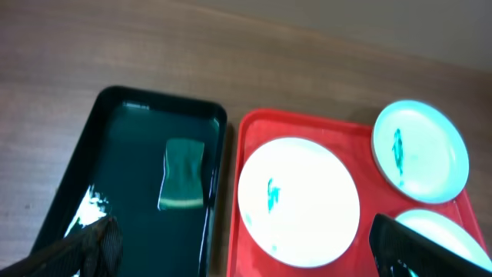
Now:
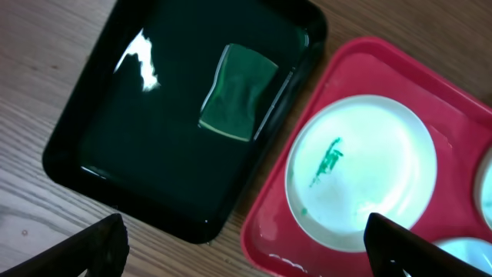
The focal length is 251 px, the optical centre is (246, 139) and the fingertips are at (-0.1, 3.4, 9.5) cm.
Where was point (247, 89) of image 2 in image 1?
[188, 165]
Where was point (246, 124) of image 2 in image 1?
[196, 187]
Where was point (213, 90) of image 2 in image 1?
[164, 177]
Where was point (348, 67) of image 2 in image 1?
[253, 131]
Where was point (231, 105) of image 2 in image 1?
[180, 179]
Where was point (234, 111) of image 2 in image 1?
[183, 182]
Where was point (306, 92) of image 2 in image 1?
[232, 157]
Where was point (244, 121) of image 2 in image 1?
[193, 186]
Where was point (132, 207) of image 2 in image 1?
out of view
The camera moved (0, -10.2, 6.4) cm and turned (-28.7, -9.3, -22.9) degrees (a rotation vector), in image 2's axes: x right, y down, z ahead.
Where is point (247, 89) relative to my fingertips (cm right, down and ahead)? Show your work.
Same point in image 1: (188, 165)
Lens distortion: small
Corrected for the turn = (188, 165) rotated by (28.7, 9.3, 22.9) degrees = (247, 19)
Shift in y = 19 - 89 = -70 px
Pixels from centre = 19 - 139 = -120 px
Depth = (focal length * move down - pixels from centre * move ahead) / shift = (251 * (-10.2) - (-120) * 6.4) / (-70) = (-2560.2 - (-768)) / (-70) = -1792.2 / (-70) = 25.6 cm
Right of the camera = (x - centre x) * depth / focal length = (247 - 246) * 25.6 / 251 = 0.1 cm
Down from the camera = (y - centre y) * depth / focal length = (89 - 139) * 25.6 / 251 = -5.1 cm
Offset = (right, down, depth) - fingertips = (0.1, -5.1, 25.6) - (-0.1, 3.4, 9.5) = (0.2, -8.5, 16.1) cm
Between the fingers? no
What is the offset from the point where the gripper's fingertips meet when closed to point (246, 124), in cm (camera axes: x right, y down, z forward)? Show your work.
Same point in image 1: (196, 187)
Lens distortion: small
Corrected for the turn = (196, 187) rotated by (28.7, 9.3, 22.9) degrees = (247, 45)
Shift in y = 45 - 124 = -79 px
Pixels from centre = 45 - 139 = -94 px
Depth = (focal length * move down - pixels from centre * move ahead) / shift = (251 * (-10.2) - (-94) * 6.4) / (-79) = (-2560.2 - (-601.6)) / (-79) = -1958.6 / (-79) = 24.8 cm
Right of the camera = (x - centre x) * depth / focal length = (246 - 246) * 24.8 / 251 = 0.0 cm
Down from the camera = (y - centre y) * depth / focal length = (124 - 139) * 24.8 / 251 = -1.5 cm
Offset = (right, down, depth) - fingertips = (0.0, -1.5, 24.8) - (-0.1, 3.4, 9.5) = (0.1, -4.9, 15.3) cm
Between the fingers? no
